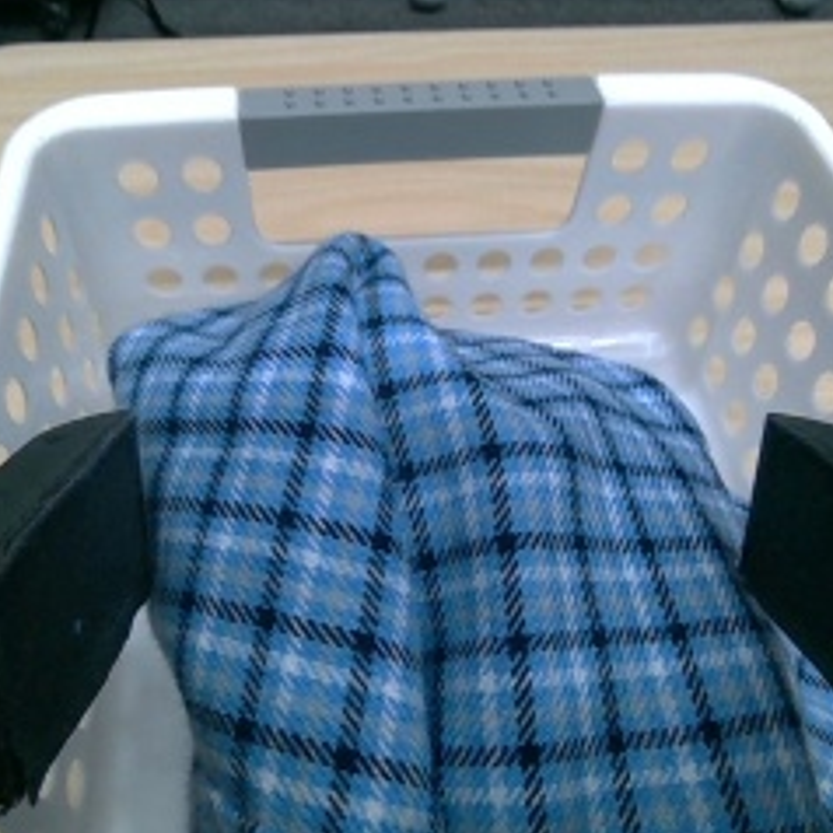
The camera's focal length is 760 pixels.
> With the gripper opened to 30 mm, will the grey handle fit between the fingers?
Yep.
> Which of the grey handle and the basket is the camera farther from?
The basket.
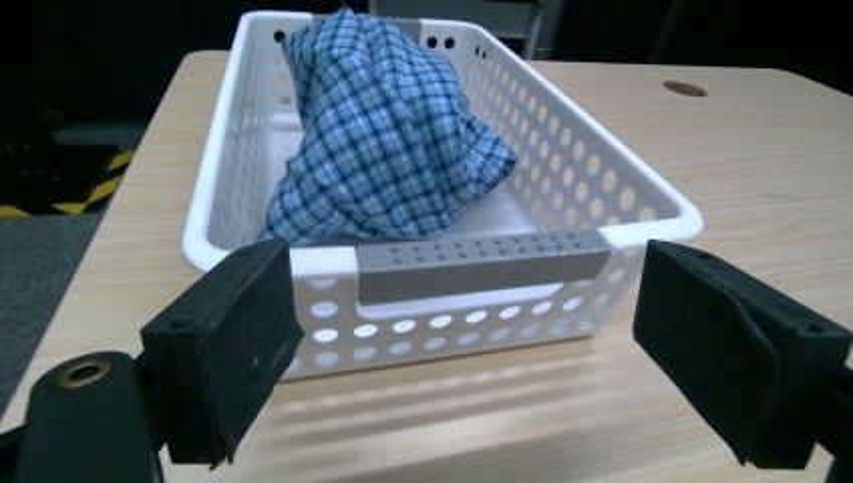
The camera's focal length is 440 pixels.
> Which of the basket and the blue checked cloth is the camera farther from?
The blue checked cloth.
